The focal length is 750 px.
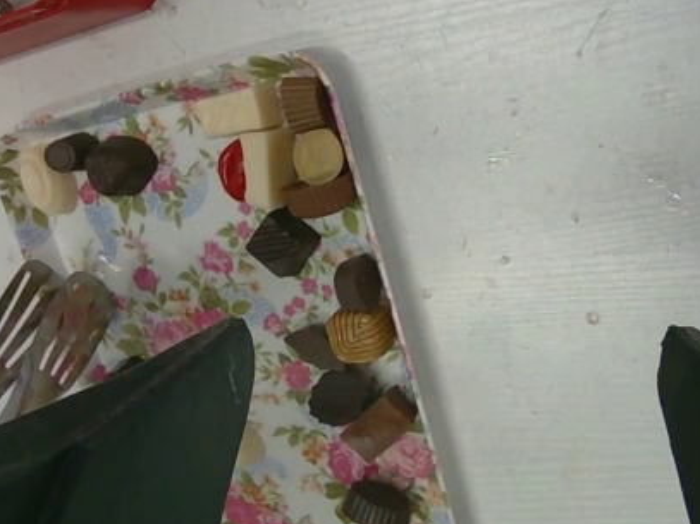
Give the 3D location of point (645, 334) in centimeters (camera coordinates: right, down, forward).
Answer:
(12.8, 3.2, 31.0)

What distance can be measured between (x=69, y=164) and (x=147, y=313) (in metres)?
0.089

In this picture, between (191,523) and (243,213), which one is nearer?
(191,523)

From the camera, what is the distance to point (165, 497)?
0.369 feet

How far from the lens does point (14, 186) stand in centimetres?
43.2

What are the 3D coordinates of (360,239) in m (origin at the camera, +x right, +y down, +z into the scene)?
(0.006, -0.011, 0.356)

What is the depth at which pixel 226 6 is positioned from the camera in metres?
0.352

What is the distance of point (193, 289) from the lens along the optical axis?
0.410 m

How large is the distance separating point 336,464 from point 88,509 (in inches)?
12.87

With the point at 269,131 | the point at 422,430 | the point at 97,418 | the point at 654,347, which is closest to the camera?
the point at 97,418

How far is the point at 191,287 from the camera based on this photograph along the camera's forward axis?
16.13 inches

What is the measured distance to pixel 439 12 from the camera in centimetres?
30.8

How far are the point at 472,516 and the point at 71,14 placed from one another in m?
0.301

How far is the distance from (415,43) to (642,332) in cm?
15.9

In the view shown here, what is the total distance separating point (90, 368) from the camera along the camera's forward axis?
461mm

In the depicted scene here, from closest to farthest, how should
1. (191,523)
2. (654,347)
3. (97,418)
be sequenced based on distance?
(97,418) < (191,523) < (654,347)

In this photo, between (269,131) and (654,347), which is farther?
(269,131)

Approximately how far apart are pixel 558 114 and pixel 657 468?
0.552ft

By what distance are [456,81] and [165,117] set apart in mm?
152

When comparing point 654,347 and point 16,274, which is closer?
point 654,347

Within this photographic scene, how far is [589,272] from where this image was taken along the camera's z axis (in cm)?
31.3

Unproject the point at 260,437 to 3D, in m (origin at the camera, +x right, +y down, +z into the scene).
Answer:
(-0.047, 0.096, 0.423)

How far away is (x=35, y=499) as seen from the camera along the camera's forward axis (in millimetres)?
81
